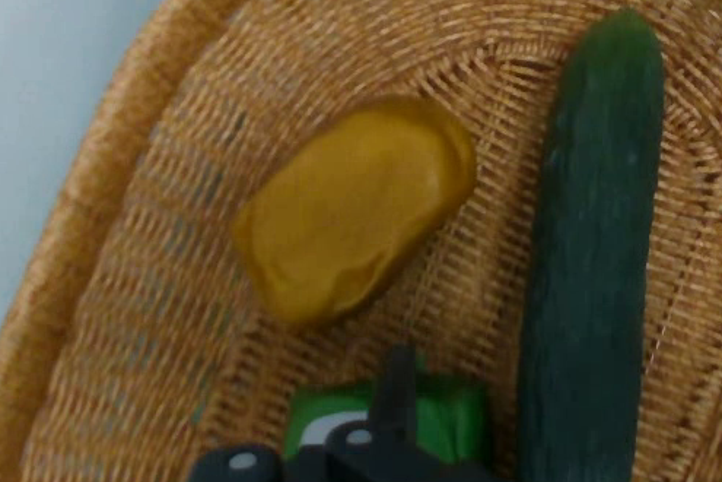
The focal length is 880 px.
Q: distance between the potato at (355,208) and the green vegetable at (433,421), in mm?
About 75 mm, straight-line.
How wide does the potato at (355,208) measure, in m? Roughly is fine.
Around 0.05 m across.
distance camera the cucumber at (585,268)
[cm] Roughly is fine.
28 cm, roughly.
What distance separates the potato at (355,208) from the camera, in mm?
The camera is 289 mm from the potato at (355,208).
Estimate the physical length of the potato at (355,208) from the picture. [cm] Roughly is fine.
It's about 9 cm long.
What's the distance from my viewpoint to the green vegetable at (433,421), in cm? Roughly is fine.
Looks like 27 cm.
